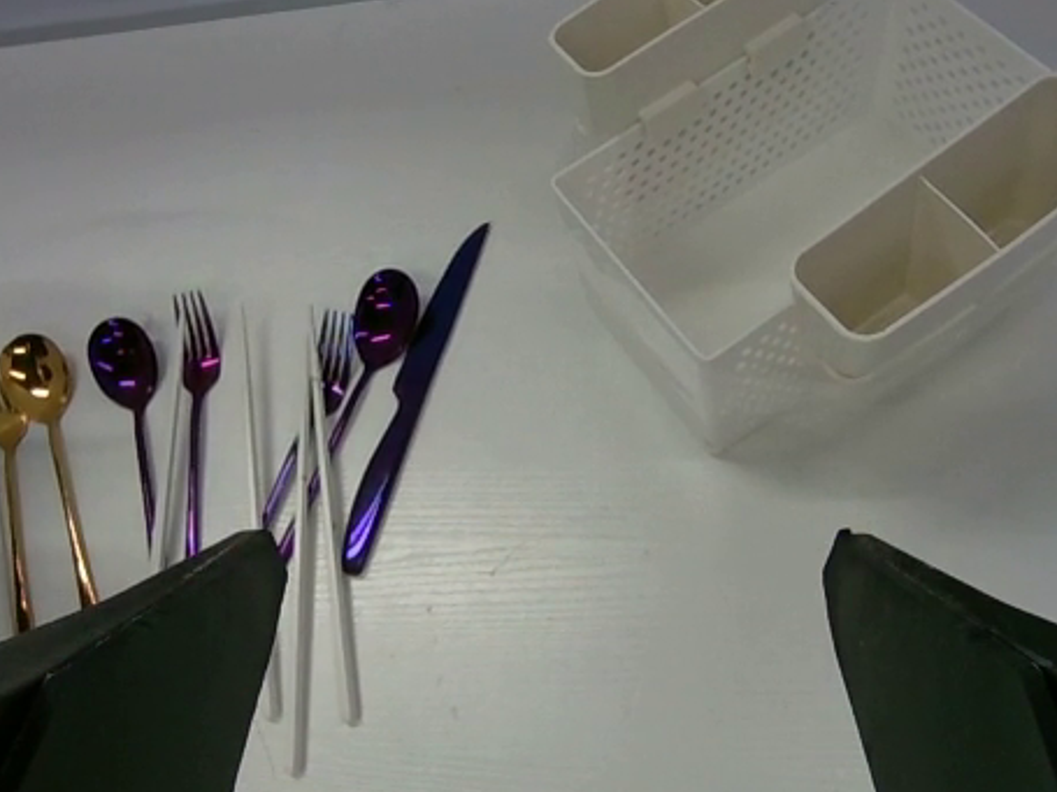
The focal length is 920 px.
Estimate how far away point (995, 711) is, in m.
0.091
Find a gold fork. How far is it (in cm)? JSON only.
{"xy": [5, 421], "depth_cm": 54.0}
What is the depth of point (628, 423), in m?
0.467
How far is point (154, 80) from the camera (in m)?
0.645
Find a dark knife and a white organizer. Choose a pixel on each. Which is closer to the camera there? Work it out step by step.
Dark knife: at (412, 382), depth: about 49.9 cm
White organizer: at (939, 219), depth: about 33.7 cm
Depths: 33.7 < 49.9
Closer to the camera: white organizer
